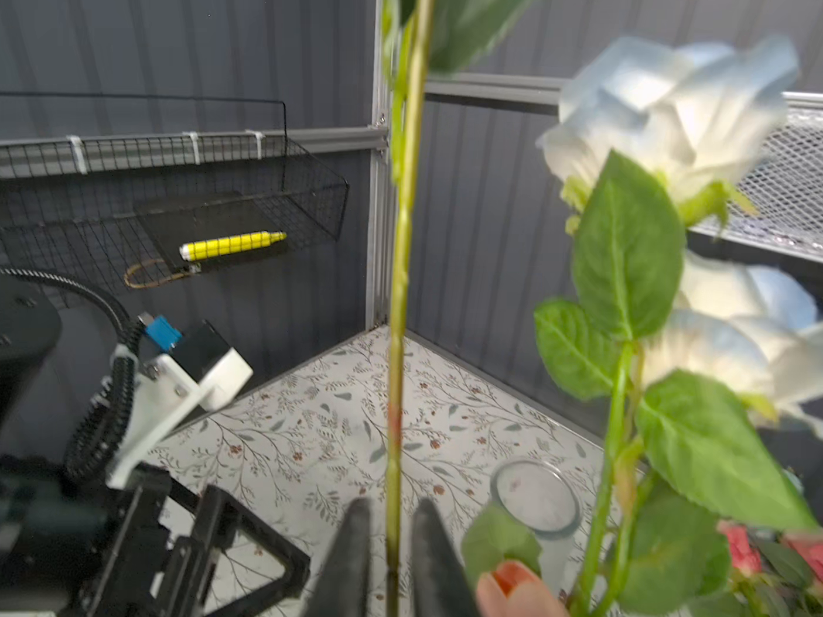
Q: Would pulling the bloom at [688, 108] to the left bring it closer to the centre of the photo?
A: yes
Q: Reading the picture downward from its upper edge, which comes last, the tall white rose at [743, 332] or the bloom?
A: the tall white rose
Q: If the tall white rose at [743, 332] were removed, would the number of items to the left of the gripper, from the camera's view, go down?
A: no
